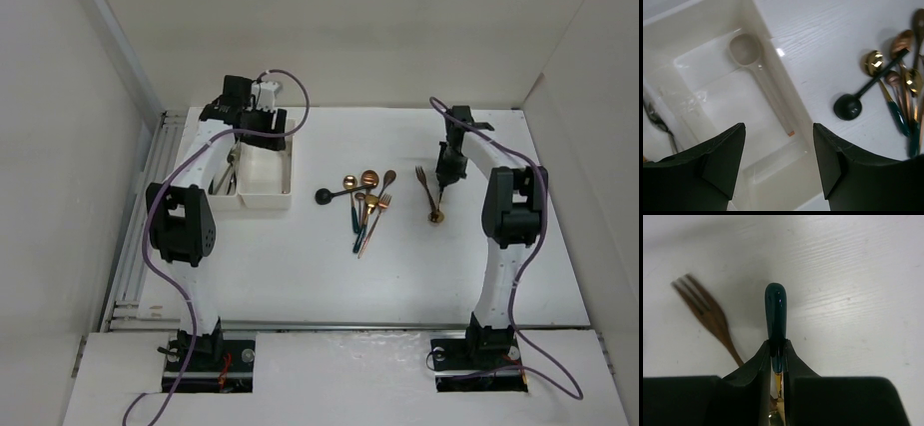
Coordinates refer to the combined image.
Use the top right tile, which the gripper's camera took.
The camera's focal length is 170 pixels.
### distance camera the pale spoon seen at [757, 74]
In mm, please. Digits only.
274

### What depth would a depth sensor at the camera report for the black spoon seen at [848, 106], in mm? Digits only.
291

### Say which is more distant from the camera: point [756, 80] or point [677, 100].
point [756, 80]

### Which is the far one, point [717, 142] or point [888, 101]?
point [888, 101]

